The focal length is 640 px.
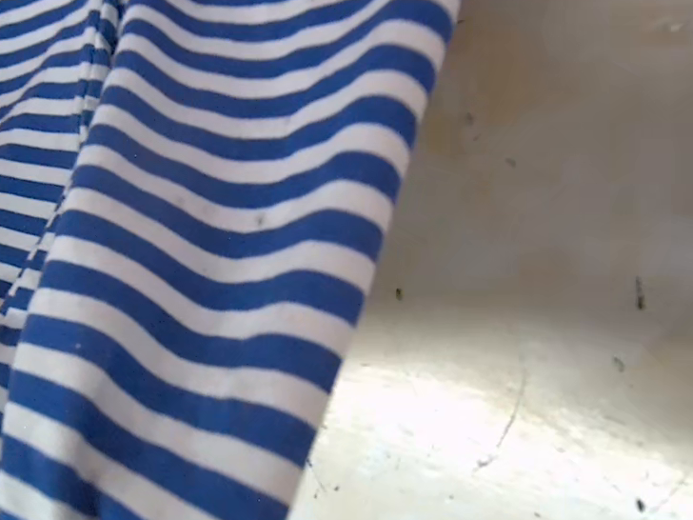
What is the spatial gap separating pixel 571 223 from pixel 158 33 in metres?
0.101

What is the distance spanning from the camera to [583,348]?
0.505 ft

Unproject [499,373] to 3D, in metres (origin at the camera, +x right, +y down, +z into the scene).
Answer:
(0.033, 0.025, 0.162)

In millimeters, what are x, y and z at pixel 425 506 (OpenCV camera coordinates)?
(18, 60, 175)

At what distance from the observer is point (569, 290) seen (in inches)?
6.04

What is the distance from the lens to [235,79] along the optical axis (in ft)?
0.482

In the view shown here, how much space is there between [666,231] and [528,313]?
0.098 ft

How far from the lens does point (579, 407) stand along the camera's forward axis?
156 millimetres

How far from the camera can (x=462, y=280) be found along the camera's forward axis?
0.533 ft

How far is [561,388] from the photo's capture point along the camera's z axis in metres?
0.157

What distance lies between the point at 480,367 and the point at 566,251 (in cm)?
3.2

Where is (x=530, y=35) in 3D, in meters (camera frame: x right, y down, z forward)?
(0.036, -0.044, 0.149)

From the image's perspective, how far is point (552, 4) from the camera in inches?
5.78

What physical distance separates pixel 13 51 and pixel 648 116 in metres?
0.187

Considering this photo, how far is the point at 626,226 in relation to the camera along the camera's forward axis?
0.147 m

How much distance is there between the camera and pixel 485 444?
166 millimetres
